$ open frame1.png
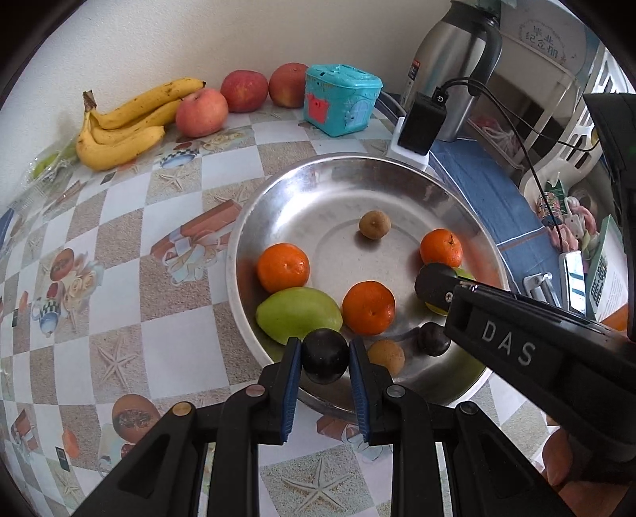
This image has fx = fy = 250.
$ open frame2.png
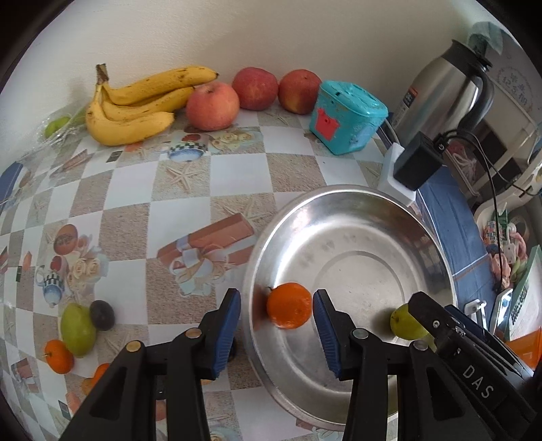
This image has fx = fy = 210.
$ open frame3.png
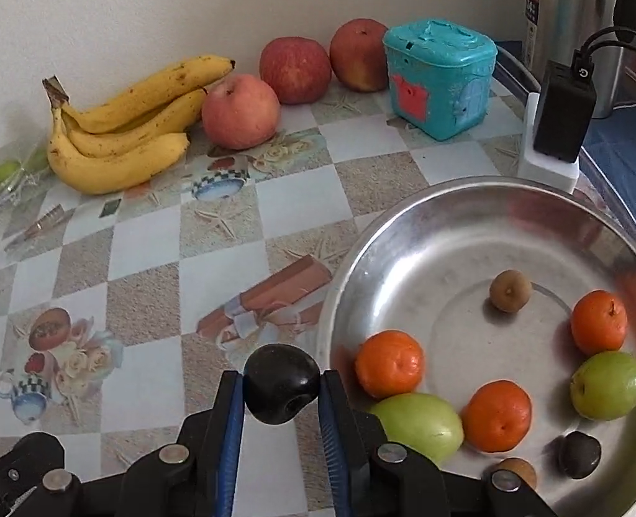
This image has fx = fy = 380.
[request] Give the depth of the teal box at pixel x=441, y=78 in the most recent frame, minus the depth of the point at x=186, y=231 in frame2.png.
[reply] 2.9 inches
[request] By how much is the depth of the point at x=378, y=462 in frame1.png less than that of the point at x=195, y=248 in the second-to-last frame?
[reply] 1.8 inches
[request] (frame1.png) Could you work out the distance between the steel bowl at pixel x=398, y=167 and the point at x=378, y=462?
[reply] 10.1 inches
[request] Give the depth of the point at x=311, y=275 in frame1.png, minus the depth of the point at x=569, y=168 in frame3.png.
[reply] -2.0 inches
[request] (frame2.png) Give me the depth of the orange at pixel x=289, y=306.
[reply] 5.7 inches
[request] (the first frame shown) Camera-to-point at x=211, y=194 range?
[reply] 8.3 inches
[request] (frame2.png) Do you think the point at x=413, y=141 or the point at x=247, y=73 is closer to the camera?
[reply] the point at x=413, y=141
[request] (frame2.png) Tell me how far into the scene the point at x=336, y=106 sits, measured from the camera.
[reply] 8.0 inches
